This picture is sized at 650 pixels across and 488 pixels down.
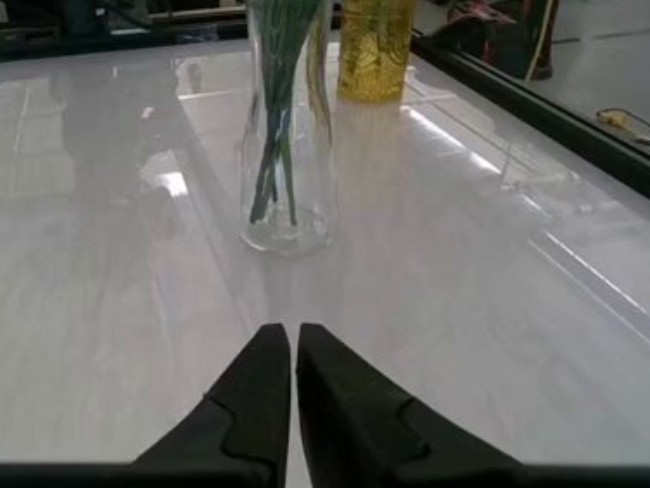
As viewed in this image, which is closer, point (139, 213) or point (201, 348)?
point (201, 348)

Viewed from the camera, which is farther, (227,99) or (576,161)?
(227,99)

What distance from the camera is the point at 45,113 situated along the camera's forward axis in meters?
0.441

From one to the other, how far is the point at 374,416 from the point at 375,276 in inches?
9.30

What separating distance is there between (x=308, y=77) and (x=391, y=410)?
252 millimetres

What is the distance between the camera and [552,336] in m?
0.277

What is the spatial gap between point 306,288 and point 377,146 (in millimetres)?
171

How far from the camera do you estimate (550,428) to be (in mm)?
235

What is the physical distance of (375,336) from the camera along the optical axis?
0.269m

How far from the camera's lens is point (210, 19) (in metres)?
0.670

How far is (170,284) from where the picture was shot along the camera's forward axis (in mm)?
286

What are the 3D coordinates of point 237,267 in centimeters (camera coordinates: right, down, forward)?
(-4.8, 1.3, 30.1)

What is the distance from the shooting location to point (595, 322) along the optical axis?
0.288 m

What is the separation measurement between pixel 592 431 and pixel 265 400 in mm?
205

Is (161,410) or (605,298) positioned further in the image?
(605,298)

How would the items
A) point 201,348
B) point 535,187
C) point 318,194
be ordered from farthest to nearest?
point 535,187 → point 318,194 → point 201,348

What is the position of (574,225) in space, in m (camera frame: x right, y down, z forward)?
(0.146, -0.011, 0.356)

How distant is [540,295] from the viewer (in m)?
0.302

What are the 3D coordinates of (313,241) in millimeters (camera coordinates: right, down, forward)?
(-8, -1, 323)

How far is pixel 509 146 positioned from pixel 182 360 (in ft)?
1.001

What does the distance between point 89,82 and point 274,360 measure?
1.639 feet

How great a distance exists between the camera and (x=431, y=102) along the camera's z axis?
1.627 ft

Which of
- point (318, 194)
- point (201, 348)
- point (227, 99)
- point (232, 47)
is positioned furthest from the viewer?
point (232, 47)
